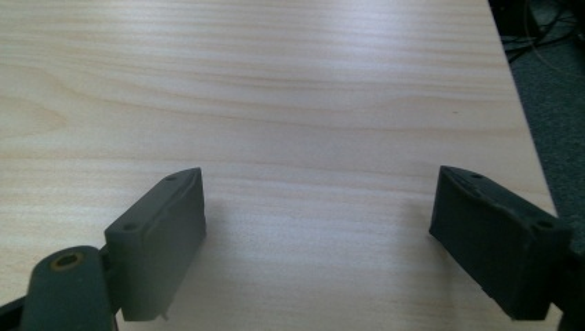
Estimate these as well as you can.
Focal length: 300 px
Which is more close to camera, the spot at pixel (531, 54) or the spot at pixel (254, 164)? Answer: The spot at pixel (254, 164)
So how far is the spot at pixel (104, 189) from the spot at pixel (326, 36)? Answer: Approximately 0.121 m
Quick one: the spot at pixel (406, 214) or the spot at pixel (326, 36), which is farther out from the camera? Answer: The spot at pixel (326, 36)
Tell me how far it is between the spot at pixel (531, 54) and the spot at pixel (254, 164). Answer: Approximately 1.551 m
